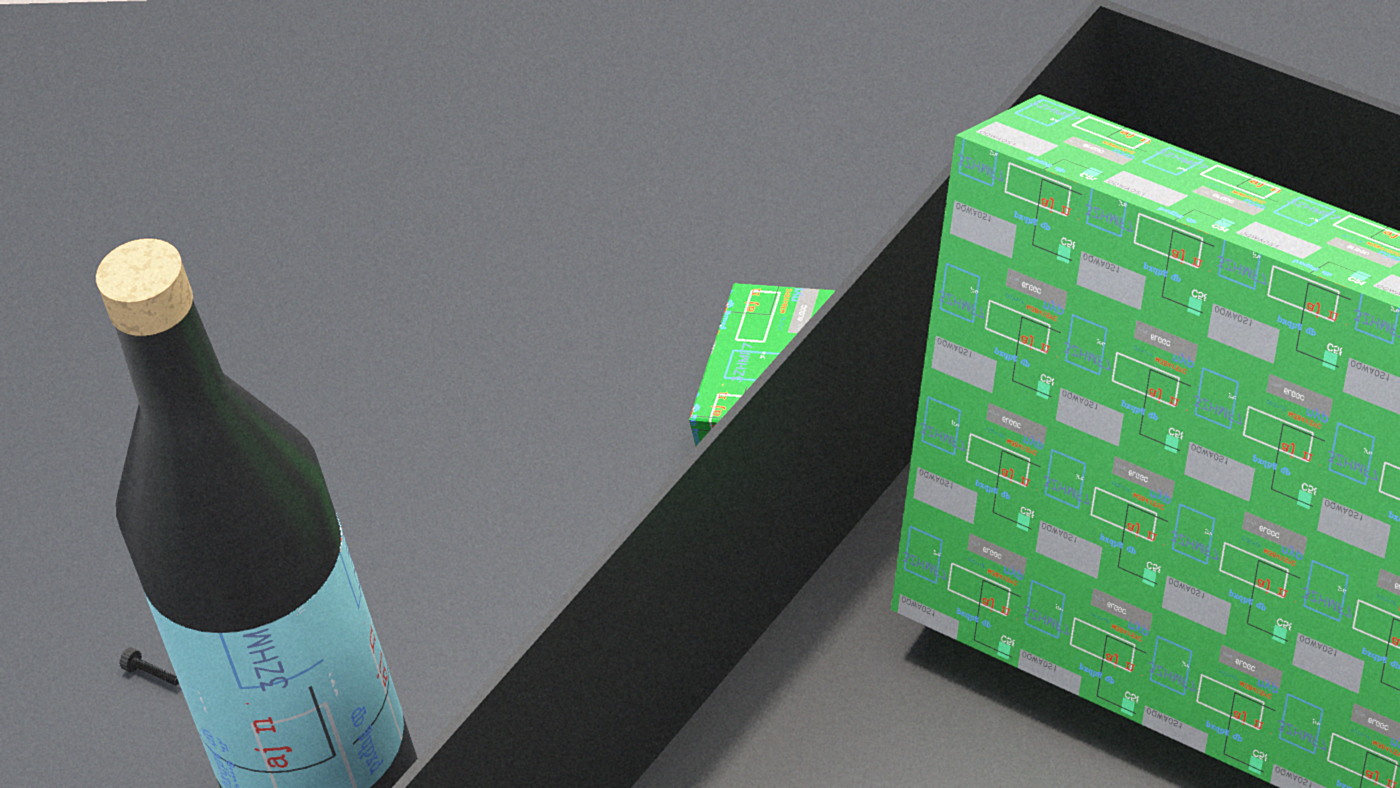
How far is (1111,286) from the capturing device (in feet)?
5.426

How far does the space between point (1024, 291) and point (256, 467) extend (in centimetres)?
29.1

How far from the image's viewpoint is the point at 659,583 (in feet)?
5.646

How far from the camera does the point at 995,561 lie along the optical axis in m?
1.728

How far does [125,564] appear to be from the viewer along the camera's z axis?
1.888m

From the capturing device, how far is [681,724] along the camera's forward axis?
1.774 meters

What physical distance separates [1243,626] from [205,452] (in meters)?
0.384

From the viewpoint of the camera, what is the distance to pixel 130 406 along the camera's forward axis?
1950mm

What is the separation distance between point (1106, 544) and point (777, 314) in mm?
243

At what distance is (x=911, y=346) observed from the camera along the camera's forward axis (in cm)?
181.6

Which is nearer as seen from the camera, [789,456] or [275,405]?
[789,456]

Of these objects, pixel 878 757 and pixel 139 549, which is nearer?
pixel 139 549

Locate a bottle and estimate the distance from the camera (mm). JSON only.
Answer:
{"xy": [243, 557], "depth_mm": 1624}

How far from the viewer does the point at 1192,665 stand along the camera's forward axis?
168.7 centimetres

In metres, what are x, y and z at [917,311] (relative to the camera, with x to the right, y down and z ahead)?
(0.087, -0.033, 1.810)

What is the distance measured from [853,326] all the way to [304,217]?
1.116 feet

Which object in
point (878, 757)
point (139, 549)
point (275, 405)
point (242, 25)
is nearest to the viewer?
point (139, 549)

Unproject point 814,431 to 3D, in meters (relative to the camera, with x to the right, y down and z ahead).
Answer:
(0.045, 0.015, 1.777)
